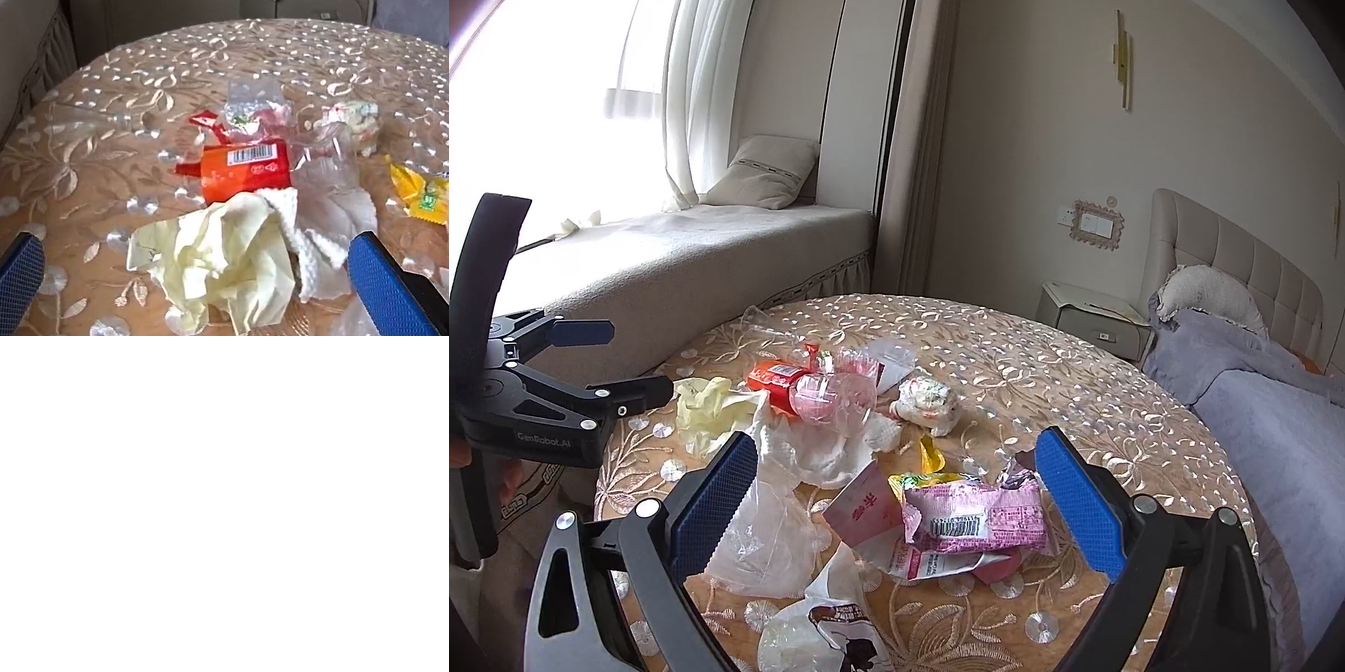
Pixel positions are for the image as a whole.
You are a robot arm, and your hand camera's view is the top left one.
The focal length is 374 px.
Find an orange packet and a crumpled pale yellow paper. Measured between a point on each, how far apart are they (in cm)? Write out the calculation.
Orange packet: at (240, 171), depth ≈ 22.4 cm
Crumpled pale yellow paper: at (222, 264), depth ≈ 17.1 cm
Gap in the image plane ≈ 4.3 cm
Depth gap = 22.4 - 17.1 = 5.3 cm
Straight-line distance = sqrt(gap in the image plane^2 + depth gap^2) = sqrt(4.3^2 + 5.3^2) = 6.8 cm
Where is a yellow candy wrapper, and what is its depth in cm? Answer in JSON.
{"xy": [422, 195], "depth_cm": 23.6}
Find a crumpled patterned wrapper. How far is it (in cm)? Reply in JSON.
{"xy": [356, 122], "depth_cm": 30.1}
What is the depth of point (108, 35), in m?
1.094
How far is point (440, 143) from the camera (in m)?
0.332
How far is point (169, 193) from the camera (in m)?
0.292
